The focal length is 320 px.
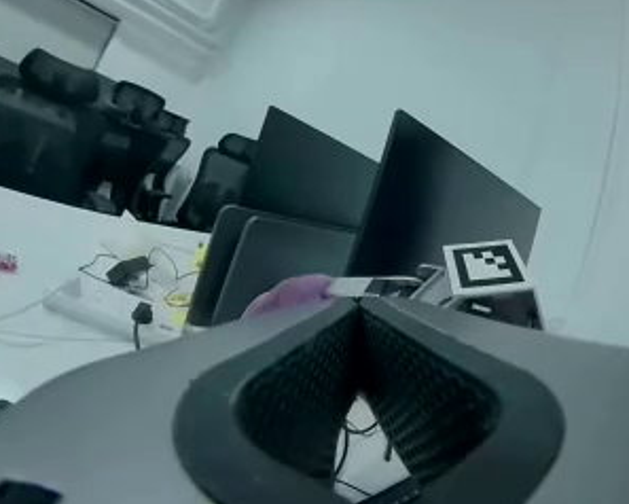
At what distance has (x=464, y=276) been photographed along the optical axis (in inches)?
9.71

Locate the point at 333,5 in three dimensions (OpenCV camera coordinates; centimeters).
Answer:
(10.1, -188.4, 197.7)

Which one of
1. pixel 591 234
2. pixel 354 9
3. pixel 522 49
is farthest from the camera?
pixel 354 9

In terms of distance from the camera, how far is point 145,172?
1.779m

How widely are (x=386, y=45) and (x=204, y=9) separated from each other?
2.295 metres

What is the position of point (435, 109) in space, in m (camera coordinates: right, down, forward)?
(0.609, -0.698, 1.419)

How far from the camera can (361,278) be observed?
1.049 ft

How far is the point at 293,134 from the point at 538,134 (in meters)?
1.097

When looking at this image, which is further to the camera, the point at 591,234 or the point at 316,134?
the point at 591,234

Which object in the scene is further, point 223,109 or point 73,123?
point 223,109

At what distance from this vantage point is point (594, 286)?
3.202ft

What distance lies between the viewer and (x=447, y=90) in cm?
136.9

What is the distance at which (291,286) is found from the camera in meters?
0.356

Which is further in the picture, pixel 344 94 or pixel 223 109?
pixel 223 109

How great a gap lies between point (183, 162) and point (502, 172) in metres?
3.025

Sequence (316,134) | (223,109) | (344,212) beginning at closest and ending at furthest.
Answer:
1. (316,134)
2. (344,212)
3. (223,109)

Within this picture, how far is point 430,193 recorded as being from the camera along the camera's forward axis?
1.341ft

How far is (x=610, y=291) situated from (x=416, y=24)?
1709 mm

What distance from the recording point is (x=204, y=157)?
2.206 metres

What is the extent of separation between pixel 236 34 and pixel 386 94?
2381mm

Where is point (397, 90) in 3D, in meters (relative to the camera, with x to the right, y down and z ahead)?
(0.455, -0.886, 1.575)

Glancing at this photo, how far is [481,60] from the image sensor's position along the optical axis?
4.055 feet

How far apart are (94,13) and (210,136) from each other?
173.2 cm
